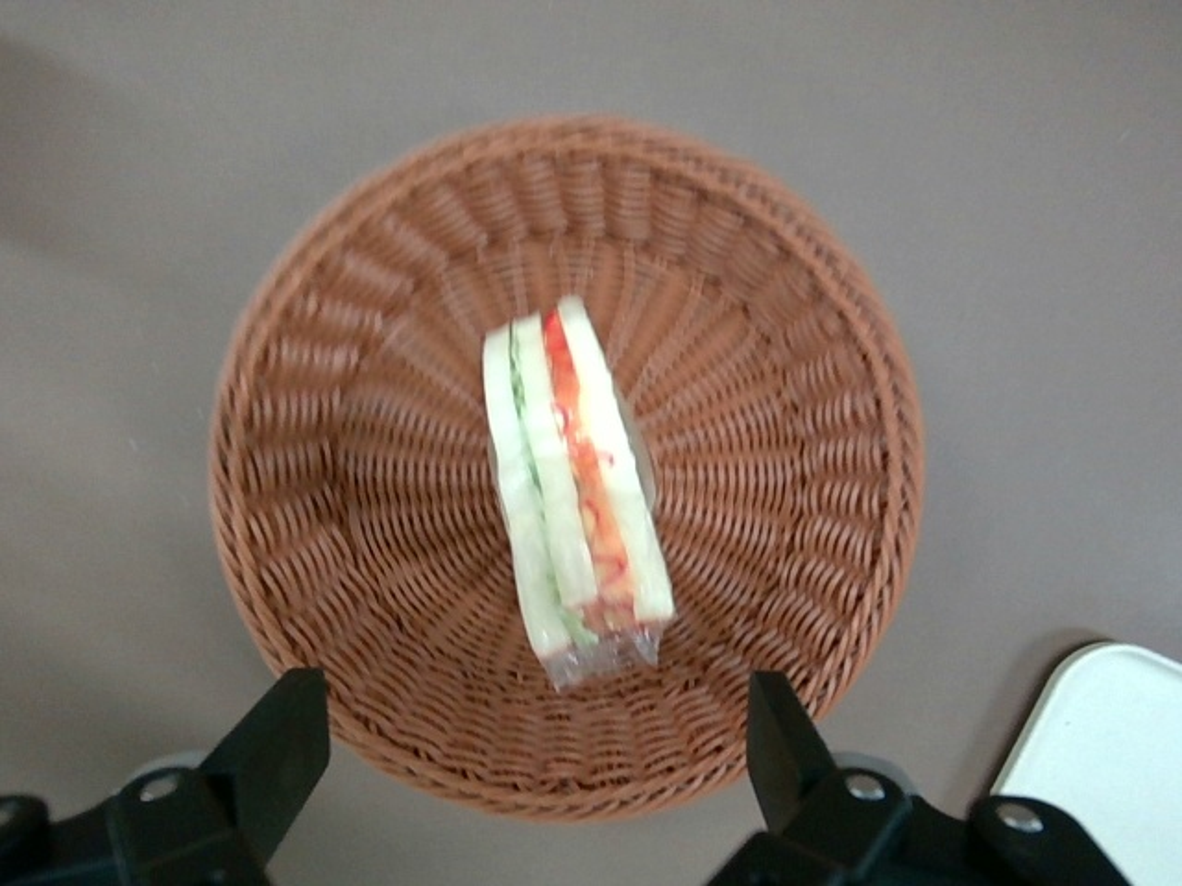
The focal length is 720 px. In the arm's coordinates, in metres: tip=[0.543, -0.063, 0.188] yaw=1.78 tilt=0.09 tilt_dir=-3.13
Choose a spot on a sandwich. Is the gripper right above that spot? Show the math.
Sandwich: pixel (569, 480)
Where the gripper would land: (553, 600)
Gap right in the image ~ 0.005 m
Gap up in the image ~ 0.038 m
Image right, in the arm's axes = (cos(yaw), sin(yaw)) = (cos(1.78), sin(1.78)) = (-0.208, 0.978)
Image up, in the arm's axes = (-sin(yaw), cos(yaw)) = (-0.978, -0.208)
Move = gap right * image right + gap up * image up = 0.005 * (-0.208, 0.978) + 0.038 * (-0.978, -0.208) = (-0.038, -0.003) m
Target = tip + move = (0.543, -0.063) + (-0.038, -0.003) = (0.505, -0.066) m
Distance to move = sqrt((-0.038)**2 + (-0.003)**2) = 0.038 m
Lined up (within 0.02 m)? 0.038 >= 0.02, so no
